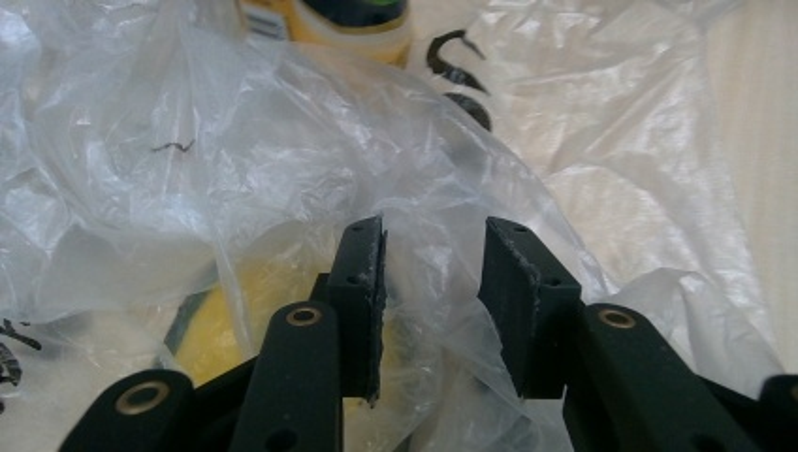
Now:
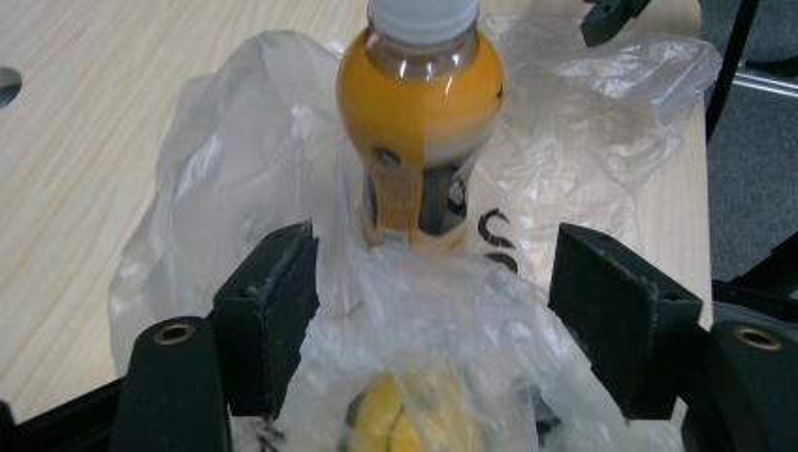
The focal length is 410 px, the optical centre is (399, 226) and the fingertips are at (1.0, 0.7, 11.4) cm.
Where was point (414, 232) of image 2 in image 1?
[294, 11]
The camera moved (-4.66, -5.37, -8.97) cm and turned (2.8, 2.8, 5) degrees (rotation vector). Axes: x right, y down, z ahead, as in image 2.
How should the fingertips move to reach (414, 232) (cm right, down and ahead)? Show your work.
Same point in image 1: (294, 11)
Lens distortion: small
Without the rotation = (294, 11) rotated by (-2.8, -2.8, -5) degrees = (258, 44)
Shift in y = 44 - 232 = -188 px
Pixels from centre = 44 - 226 = -182 px
Depth = (focal length * move down - pixels from centre * move ahead) / shift = (410 * (-5.37) - (-182) * (-8.97)) / (-188) = (-2201.7 - 1632.54) / (-188) = -3834.24 / (-188) = 20.4 cm
Right of the camera = (x - centre x) * depth / focal length = (414 - 399) * 20.4 / 410 = 0.7 cm
Down from the camera = (y - centre y) * depth / focal length = (232 - 226) * 20.4 / 410 = 0.3 cm
Offset = (right, down, depth) - fingertips = (0.7, 0.3, 20.4) - (1.0, 0.7, 11.4) = (-0.3, -0.4, 9.0) cm
Would closing now pinch that exact spot? no
